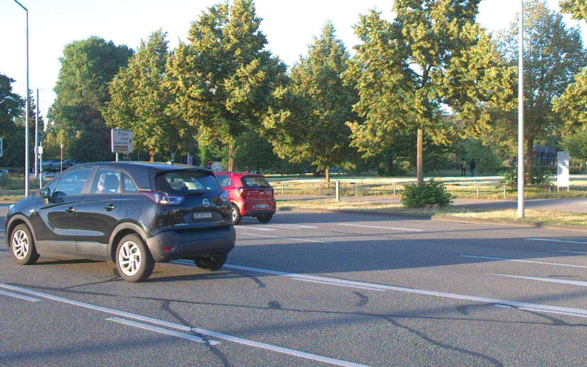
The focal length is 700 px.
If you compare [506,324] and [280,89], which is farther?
[280,89]

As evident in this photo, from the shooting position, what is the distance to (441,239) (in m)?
16.3

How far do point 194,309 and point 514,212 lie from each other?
19179mm

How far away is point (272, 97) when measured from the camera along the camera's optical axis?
32.2 m

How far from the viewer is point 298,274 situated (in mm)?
10417

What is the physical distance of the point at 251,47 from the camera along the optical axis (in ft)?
110

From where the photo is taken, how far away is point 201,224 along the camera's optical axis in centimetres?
921

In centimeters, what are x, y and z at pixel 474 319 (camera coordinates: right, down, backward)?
(191, 137, -748)

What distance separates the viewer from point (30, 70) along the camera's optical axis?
3680cm

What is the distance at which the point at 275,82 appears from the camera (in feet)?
109

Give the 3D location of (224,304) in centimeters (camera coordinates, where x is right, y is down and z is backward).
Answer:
(-77, 130, -793)

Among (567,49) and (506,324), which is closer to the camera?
(506,324)

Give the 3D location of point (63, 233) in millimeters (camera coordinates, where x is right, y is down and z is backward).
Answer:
(-3410, 710, -10371)

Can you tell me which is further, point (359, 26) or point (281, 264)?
point (359, 26)

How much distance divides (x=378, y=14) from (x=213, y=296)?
18.4m

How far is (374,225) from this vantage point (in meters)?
20.5

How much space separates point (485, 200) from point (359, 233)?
15.0 m

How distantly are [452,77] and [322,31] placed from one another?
54.6ft

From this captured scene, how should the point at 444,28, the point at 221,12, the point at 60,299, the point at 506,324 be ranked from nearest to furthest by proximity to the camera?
the point at 506,324 < the point at 60,299 < the point at 444,28 < the point at 221,12

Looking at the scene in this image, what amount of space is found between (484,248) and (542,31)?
2145 centimetres

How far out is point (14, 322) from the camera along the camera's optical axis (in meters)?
6.98

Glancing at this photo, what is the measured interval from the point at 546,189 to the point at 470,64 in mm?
11017

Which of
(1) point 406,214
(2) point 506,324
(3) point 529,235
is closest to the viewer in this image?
(2) point 506,324
